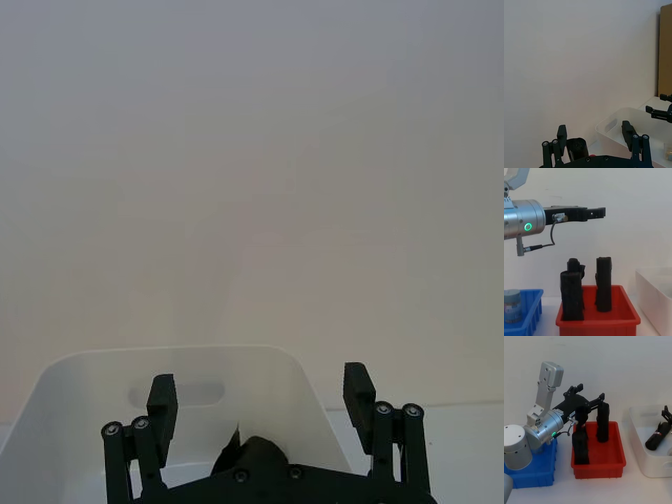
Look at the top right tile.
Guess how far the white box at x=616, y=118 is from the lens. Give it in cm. around 56.2 centimeters
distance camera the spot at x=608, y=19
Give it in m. around 0.519 meters
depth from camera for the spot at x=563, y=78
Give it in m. around 0.436 meters
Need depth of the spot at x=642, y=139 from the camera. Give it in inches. around 6.1 inches
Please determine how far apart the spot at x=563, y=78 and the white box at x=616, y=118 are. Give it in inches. around 10.9 inches
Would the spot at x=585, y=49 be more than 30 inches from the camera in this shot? nope
